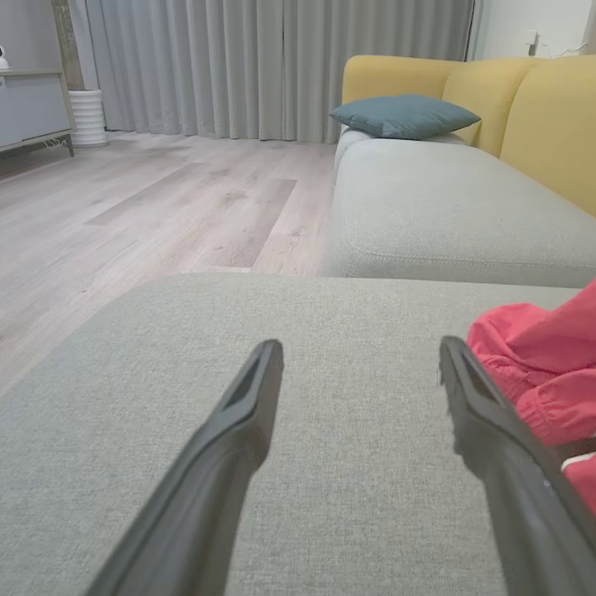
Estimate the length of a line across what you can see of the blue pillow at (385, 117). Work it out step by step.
Physical size: about 62.7 cm
Edge pixels: (332, 117), (478, 117)
Size in pixels = 478 - 332 = 146 px
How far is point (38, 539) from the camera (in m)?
0.197
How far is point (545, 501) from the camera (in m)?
0.061
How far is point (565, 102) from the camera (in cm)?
108.5
